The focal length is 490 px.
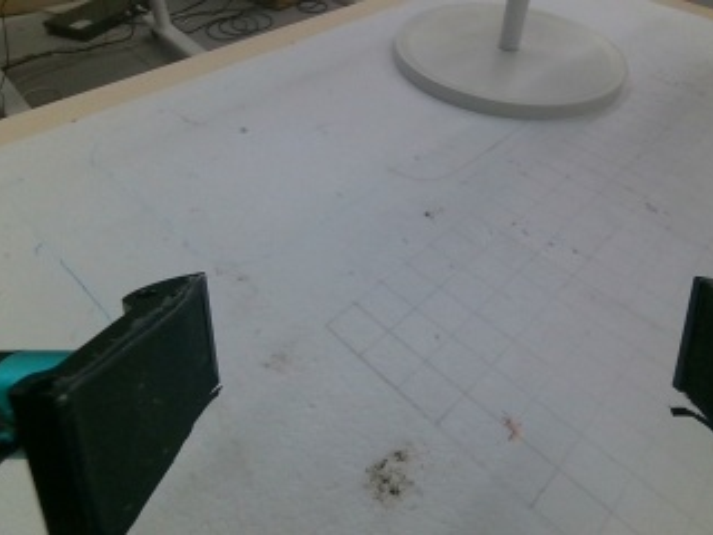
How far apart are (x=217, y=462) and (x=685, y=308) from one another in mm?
242

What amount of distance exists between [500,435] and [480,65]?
32.2 centimetres

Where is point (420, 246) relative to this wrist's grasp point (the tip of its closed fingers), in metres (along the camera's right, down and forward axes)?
(0.018, -0.020, 0.164)

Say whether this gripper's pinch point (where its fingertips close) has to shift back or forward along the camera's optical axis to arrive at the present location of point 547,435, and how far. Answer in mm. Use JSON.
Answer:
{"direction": "forward", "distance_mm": 87}

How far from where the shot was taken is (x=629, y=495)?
182 millimetres

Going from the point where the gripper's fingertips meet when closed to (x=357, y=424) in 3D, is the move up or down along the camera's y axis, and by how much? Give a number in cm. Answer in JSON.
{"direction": "down", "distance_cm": 5.9}

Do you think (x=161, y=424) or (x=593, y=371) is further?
(x=593, y=371)

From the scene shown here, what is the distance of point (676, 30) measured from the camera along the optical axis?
497 millimetres

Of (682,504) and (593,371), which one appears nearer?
(682,504)

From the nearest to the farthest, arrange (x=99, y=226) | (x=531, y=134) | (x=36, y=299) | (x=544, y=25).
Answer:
1. (x=36, y=299)
2. (x=99, y=226)
3. (x=531, y=134)
4. (x=544, y=25)

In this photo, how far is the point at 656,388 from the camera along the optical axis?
0.213 m

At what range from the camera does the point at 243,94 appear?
0.392 meters

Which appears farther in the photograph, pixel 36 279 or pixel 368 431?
pixel 36 279

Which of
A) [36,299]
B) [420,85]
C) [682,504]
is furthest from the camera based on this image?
[420,85]

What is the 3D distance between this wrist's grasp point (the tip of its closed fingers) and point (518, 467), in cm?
11.8

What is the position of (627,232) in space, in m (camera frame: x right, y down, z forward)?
(0.166, -0.021, 0.283)

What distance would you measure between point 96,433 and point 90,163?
0.316 m

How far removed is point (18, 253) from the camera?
0.901 feet

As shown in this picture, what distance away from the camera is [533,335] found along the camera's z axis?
23.4 centimetres

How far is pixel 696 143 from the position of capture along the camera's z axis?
0.349 meters

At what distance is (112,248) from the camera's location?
0.908ft

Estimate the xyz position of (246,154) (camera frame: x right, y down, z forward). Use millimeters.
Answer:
(-74, -77, 336)

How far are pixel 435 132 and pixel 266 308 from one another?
193mm

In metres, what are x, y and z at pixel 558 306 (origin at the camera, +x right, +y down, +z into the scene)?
(0.106, 0.021, 0.246)

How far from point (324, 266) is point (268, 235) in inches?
1.62

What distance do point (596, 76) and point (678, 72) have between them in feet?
0.350

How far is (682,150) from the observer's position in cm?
34.3
